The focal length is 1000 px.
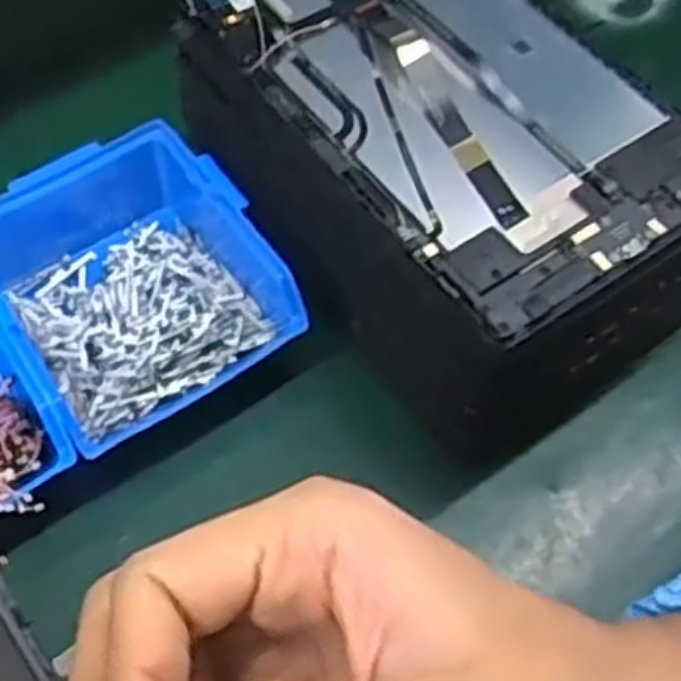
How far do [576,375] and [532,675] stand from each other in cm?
29.6

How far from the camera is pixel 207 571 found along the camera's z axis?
213 mm

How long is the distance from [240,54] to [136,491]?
0.702 feet

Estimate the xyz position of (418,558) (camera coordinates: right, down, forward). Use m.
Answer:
(0.017, 0.047, 0.220)

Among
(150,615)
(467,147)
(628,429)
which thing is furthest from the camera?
(628,429)

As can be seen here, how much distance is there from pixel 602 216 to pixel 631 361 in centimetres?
12.0

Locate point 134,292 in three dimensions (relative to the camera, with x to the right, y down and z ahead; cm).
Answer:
(-10.6, -2.5, 51.2)

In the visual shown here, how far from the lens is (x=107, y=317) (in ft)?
1.638

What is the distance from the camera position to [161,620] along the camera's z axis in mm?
209

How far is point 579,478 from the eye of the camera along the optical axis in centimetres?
48.2

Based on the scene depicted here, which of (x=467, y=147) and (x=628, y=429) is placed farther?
(x=628, y=429)

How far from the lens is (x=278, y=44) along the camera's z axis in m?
0.465

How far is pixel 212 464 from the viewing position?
48.0 cm

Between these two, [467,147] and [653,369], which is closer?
[467,147]

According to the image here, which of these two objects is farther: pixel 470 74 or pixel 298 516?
pixel 470 74

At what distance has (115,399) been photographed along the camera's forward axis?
47.1cm

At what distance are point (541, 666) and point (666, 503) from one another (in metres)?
0.289

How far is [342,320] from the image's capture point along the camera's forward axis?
19.72 inches

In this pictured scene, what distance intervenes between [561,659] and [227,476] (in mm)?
286

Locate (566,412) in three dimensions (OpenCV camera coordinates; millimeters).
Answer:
(110, 35, 496)

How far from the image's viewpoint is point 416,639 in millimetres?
207

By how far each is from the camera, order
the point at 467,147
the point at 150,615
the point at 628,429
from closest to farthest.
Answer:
the point at 150,615 < the point at 467,147 < the point at 628,429

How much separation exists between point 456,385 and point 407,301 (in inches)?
1.71
